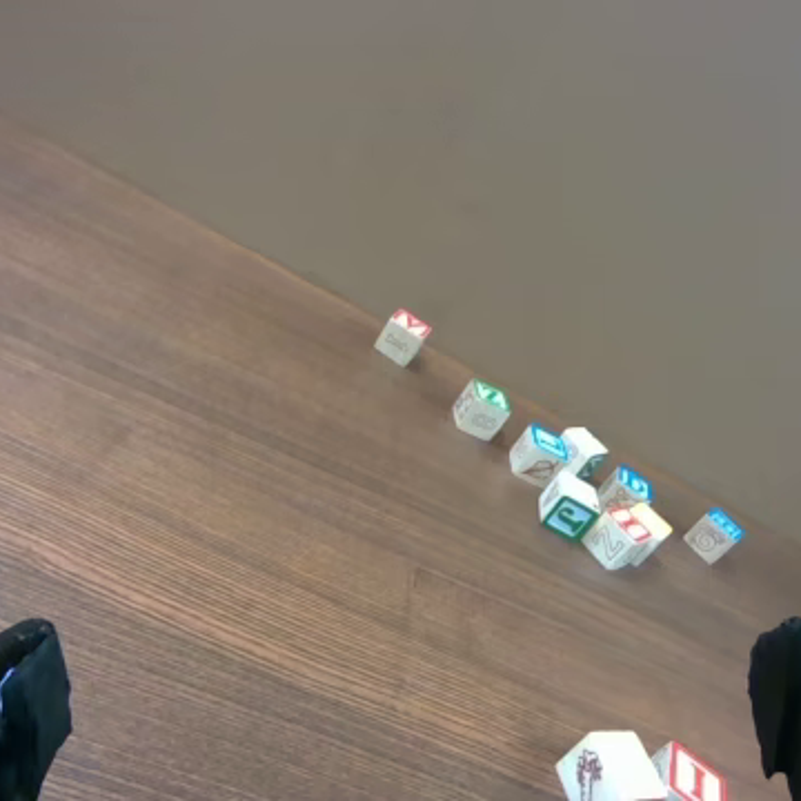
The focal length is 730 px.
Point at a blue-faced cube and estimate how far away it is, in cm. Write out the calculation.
Location: (566, 499)
Edge pixels: (546, 491), (593, 522)
Size in the image = √((593 - 546)² + (522 - 491)²) = 56 px
Actual size ≈ 3.7 cm
Distance from the camera = focal length · actual size / size in the image = 730 · 3.7 / 56 = 48.2 cm
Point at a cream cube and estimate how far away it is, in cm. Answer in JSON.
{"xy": [715, 535], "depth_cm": 57.6}
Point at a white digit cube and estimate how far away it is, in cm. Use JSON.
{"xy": [481, 403], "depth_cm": 53.7}
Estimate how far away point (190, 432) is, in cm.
38.1
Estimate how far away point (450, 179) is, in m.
0.574
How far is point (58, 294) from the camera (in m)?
0.417
